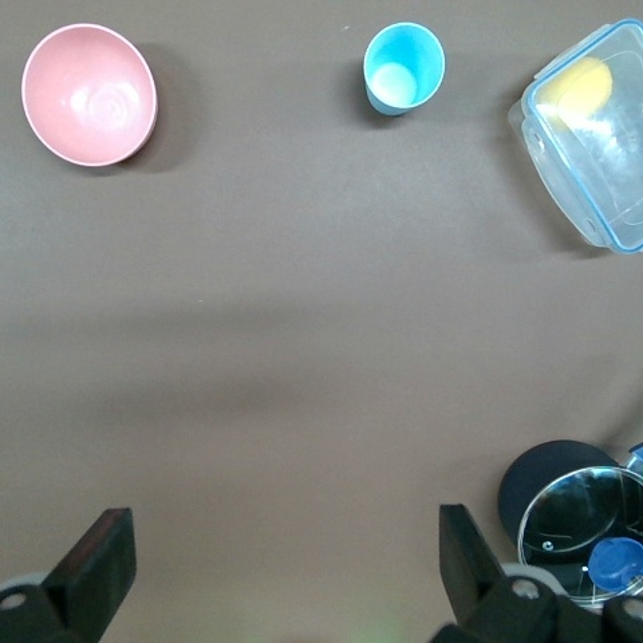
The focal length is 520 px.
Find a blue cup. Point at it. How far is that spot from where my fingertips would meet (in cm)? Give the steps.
Where the fingertips would meet: at (289, 512), depth ~ 16.4 cm
Blue cup: at (405, 59), depth ~ 55.3 cm
Ahead = object depth - fingertip depth = 55.3 - 16.4 = 38.9 cm
Right of the fingertips ~ 9.8 cm
Down from the fingertips ~ -34.3 cm
Total distance = sqrt(ahead**2 + right**2 + down**2) = sqrt(38.9**2 + 9.8**2 + (-34.3)**2) = 52.8 cm
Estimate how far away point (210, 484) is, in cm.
64.9
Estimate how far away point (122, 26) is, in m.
0.554
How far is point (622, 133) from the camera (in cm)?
54.1
